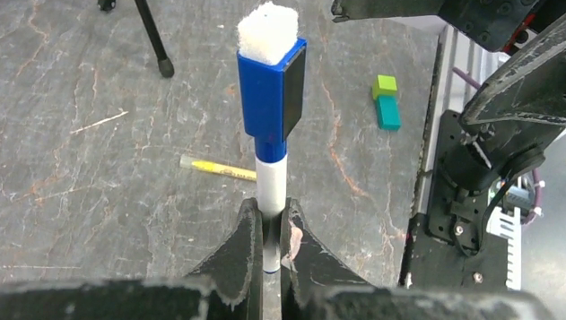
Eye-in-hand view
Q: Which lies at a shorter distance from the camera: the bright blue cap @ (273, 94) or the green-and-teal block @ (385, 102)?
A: Looking at the bright blue cap @ (273, 94) and the green-and-teal block @ (385, 102), what sits nearer the lens is the bright blue cap.
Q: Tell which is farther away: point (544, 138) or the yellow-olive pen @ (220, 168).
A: Between point (544, 138) and the yellow-olive pen @ (220, 168), the one lying at greater depth is the yellow-olive pen @ (220, 168).
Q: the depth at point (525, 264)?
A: The camera sees point (525, 264) at a depth of 45.0 cm.
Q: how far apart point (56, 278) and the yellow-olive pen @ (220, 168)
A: The direct distance between point (56, 278) and the yellow-olive pen @ (220, 168) works out to 19.5 cm.
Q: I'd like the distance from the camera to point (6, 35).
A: The photo places point (6, 35) at a depth of 51.0 cm.
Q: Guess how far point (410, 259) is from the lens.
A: The photo places point (410, 259) at a depth of 43.5 cm.
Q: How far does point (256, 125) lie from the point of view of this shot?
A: From where the picture was taken, point (256, 125) is about 9.6 cm away.
